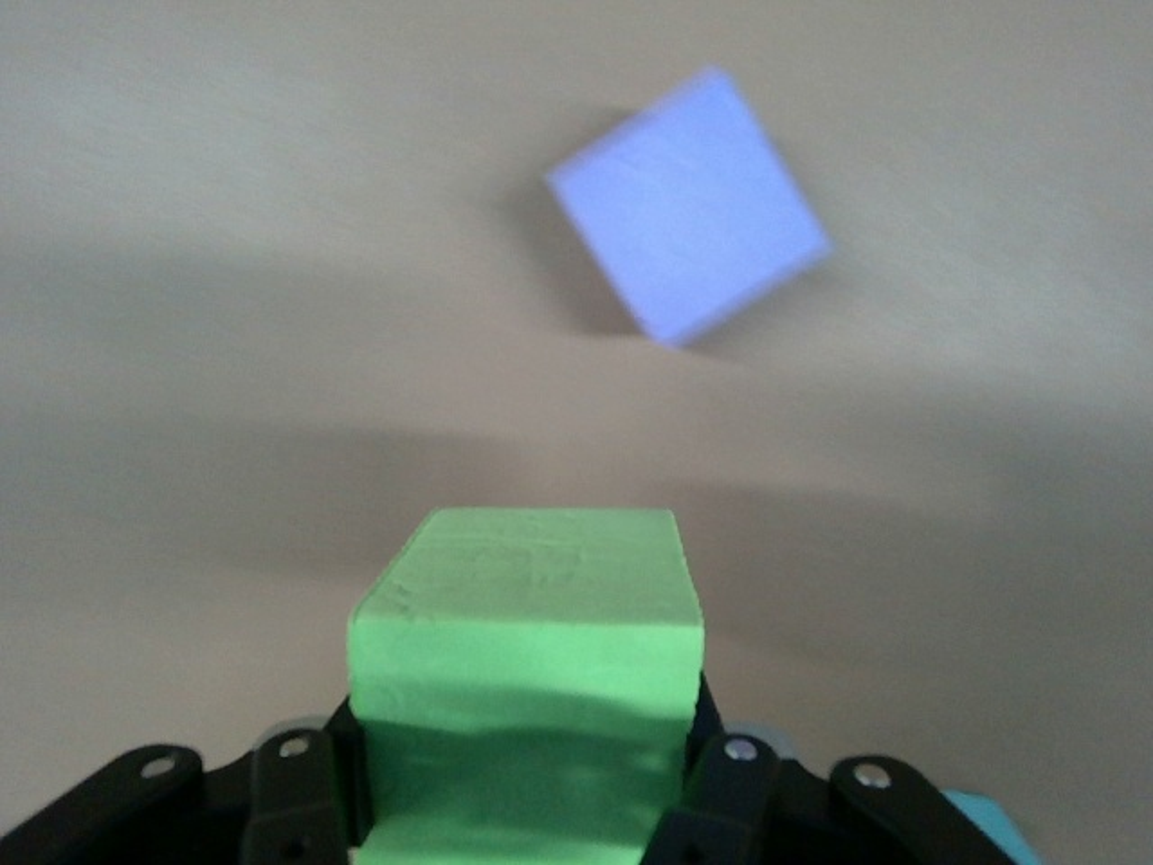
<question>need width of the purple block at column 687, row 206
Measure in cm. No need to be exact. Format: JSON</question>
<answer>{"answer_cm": 6}</answer>
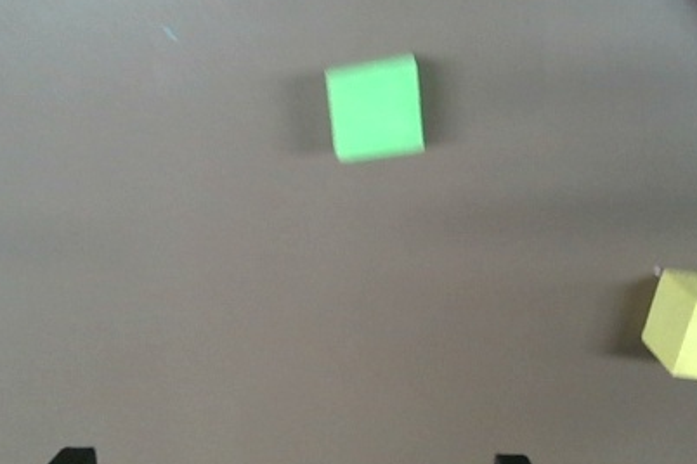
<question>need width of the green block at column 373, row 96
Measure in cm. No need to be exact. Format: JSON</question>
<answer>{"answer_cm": 6}</answer>
